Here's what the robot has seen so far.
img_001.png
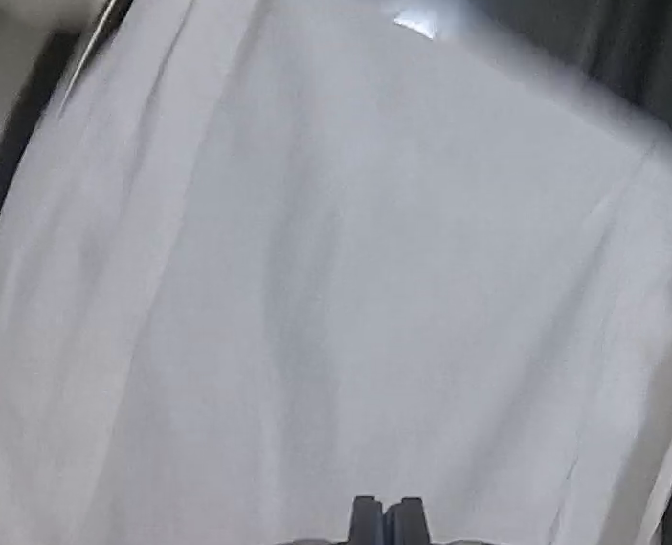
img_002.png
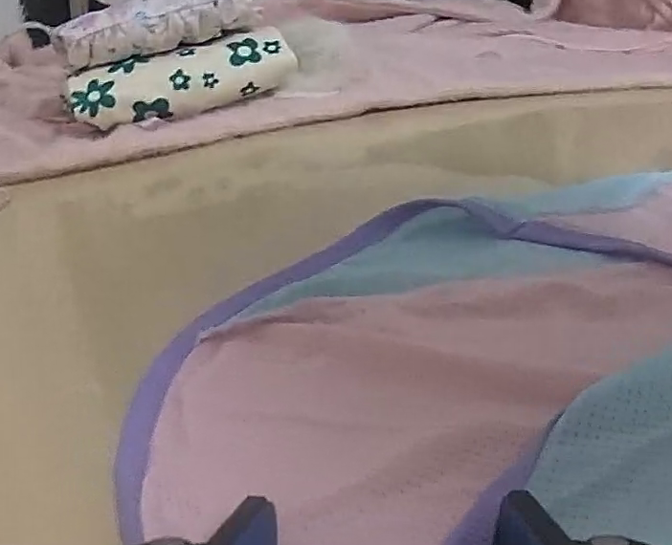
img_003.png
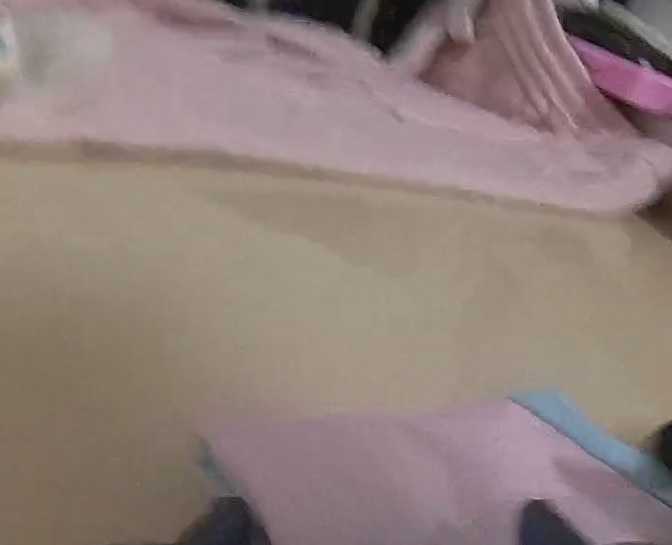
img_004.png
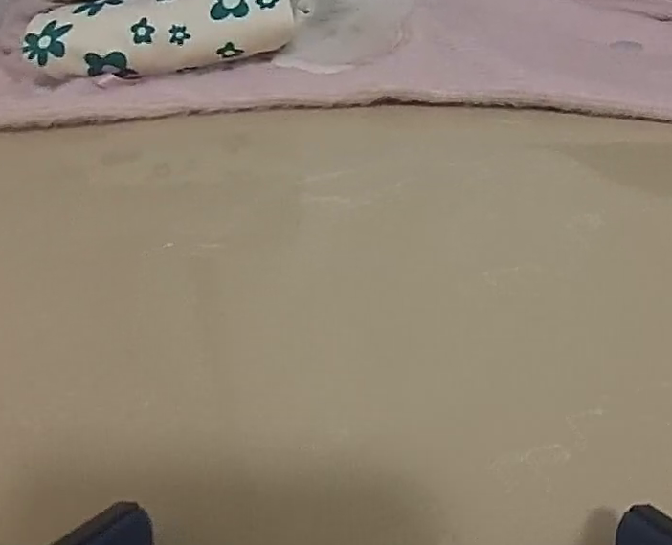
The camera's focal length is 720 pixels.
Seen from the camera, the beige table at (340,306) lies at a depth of two hundred thirty-five millimetres.
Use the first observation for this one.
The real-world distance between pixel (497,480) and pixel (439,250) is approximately two hundred thirty-five millimetres.
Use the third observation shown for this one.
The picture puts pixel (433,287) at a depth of three hundred eighty-three millimetres.
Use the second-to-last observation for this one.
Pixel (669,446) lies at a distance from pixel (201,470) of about one hundred sixty-six millimetres.
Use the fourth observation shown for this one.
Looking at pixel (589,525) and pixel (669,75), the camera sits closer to pixel (589,525).
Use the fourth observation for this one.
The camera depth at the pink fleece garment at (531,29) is four hundred forty-seven millimetres.
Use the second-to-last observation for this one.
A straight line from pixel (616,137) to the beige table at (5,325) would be six hundred fifty-eight millimetres long.
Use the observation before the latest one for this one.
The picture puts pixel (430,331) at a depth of three hundred forty millimetres.
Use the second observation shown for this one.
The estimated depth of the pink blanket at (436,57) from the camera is six hundred thirty-two millimetres.
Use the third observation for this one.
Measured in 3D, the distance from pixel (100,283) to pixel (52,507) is one hundred twenty-nine millimetres.
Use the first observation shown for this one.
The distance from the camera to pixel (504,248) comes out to six hundred eighty-one millimetres.
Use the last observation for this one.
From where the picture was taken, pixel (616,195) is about two hundred ninety-seven millimetres away.
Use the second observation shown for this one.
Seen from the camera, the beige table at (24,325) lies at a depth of two hundred eighty-three millimetres.
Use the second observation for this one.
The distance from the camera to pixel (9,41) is six hundred fifty-three millimetres.
